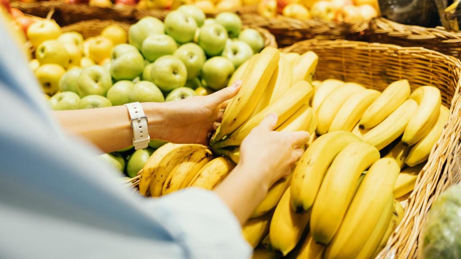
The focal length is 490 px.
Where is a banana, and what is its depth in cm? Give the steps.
Pixel: (340, 189)
Endpoints: (314, 239), (363, 142)
Span in pixels = √((363 - 314)² + (239 - 142)²) = 109 px
Real span ≈ 14.0 cm
Depth = focal length · real span / span in pixels = 490 · 14.0 / 109 = 62.9 cm
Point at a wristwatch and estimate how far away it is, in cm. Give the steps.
Pixel: (138, 125)
Endpoints: (134, 102), (142, 148)
Span in pixels = √((142 - 134)² + (148 - 102)²) = 47 px
Real span ≈ 7.2 cm
Depth = focal length · real span / span in pixels = 490 · 7.2 / 47 = 75.1 cm
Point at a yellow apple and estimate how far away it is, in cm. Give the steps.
Pixel: (296, 11)
Endpoints: (283, 9), (310, 14)
Span in pixels = √((310 - 283)² + (14 - 9)²) = 27 px
Real span ≈ 7.4 cm
Depth = focal length · real span / span in pixels = 490 · 7.4 / 27 = 134.3 cm
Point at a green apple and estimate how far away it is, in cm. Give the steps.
Pixel: (191, 58)
Endpoints: (186, 43), (196, 76)
Span in pixels = √((196 - 186)² + (76 - 43)²) = 34 px
Real span ≈ 7.2 cm
Depth = focal length · real span / span in pixels = 490 · 7.2 / 34 = 103.8 cm
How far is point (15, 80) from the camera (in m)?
0.416
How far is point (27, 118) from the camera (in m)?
0.416
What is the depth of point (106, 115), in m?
0.746
